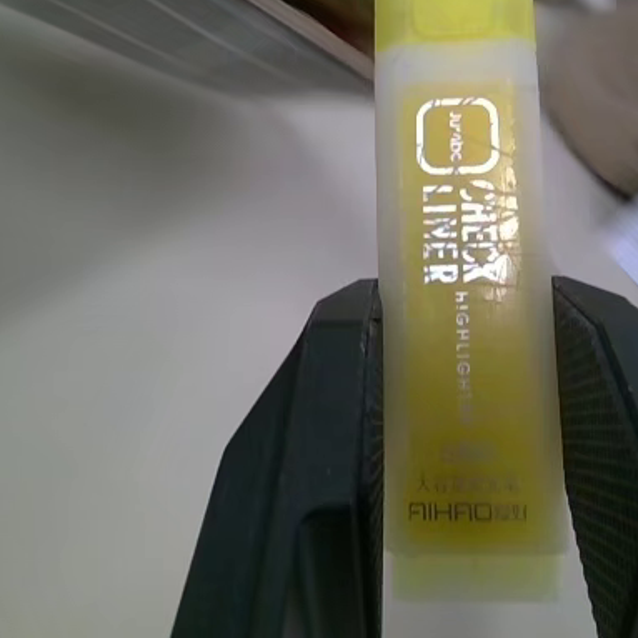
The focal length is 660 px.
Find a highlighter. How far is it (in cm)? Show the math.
Pixel: (475, 495)
Edges: (379, 230), (542, 226)
Span in pixels = √((542 − 379)² + (230 − 226)²) = 163 px
Real span ≈ 2.3 cm
Distance from the camera = focal length × real span / span in pixels = 660 × 2.3 / 163 = 9.3 cm
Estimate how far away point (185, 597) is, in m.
0.054
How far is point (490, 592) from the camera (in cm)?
8.4
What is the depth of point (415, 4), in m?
0.097
